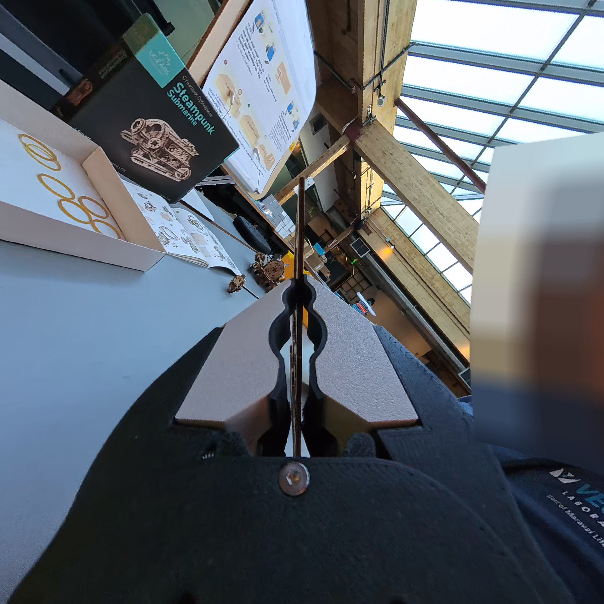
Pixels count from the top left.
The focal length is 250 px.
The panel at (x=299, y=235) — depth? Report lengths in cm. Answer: Roughly 14.1 cm.
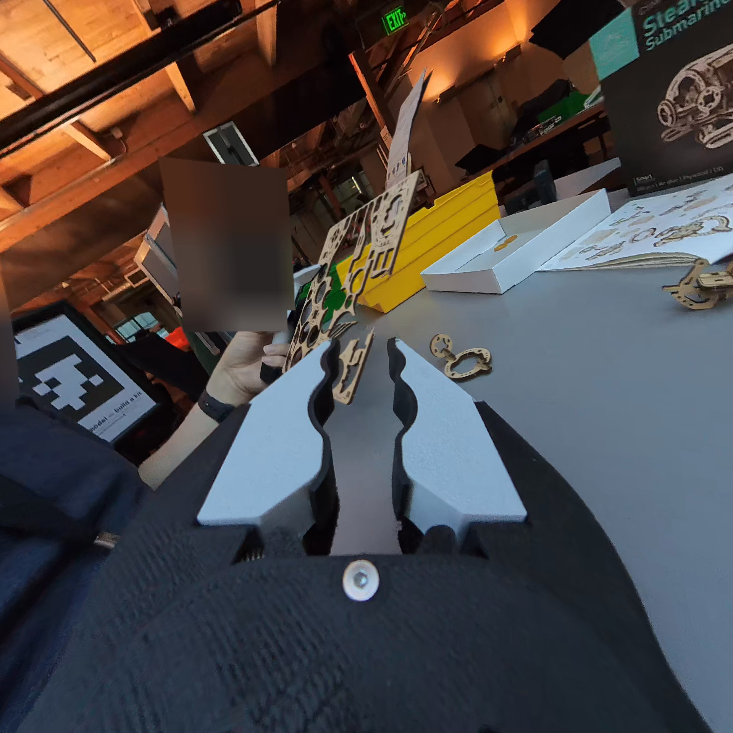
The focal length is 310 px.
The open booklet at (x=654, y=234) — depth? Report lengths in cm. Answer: Roughly 26.0 cm.
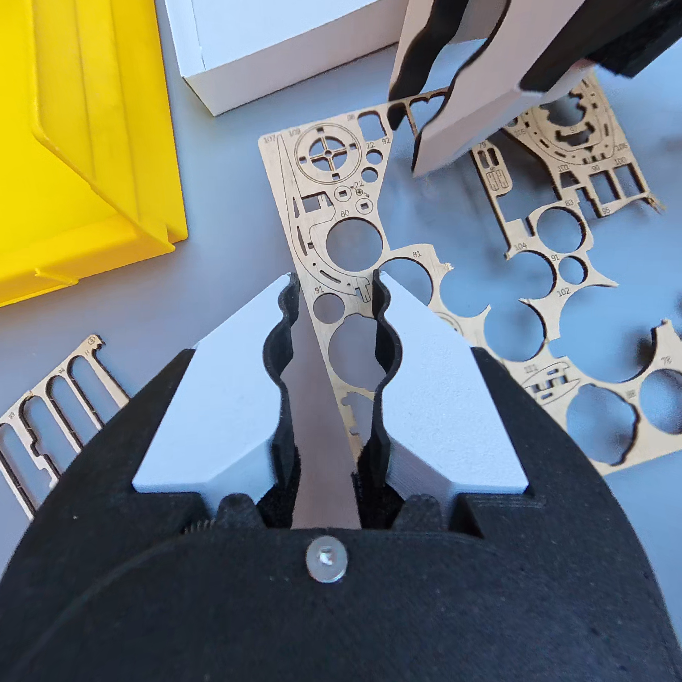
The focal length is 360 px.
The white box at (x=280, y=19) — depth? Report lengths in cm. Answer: Roughly 21.2 cm.
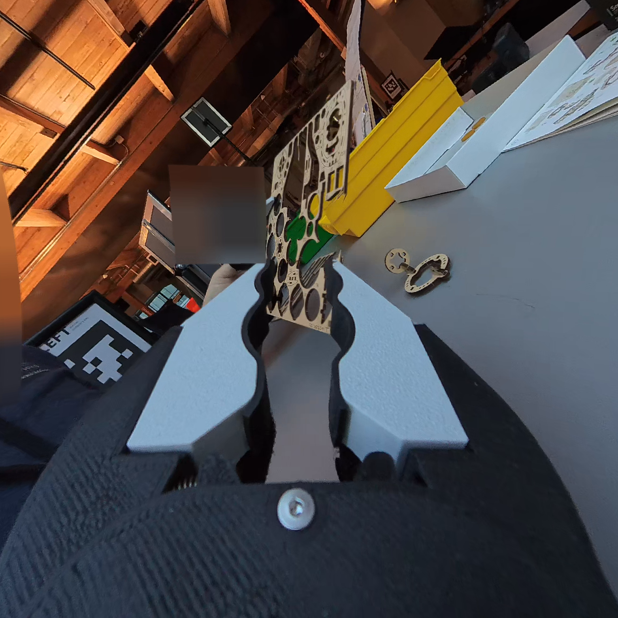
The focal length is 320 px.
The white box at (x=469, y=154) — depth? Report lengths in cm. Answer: Roughly 31.1 cm.
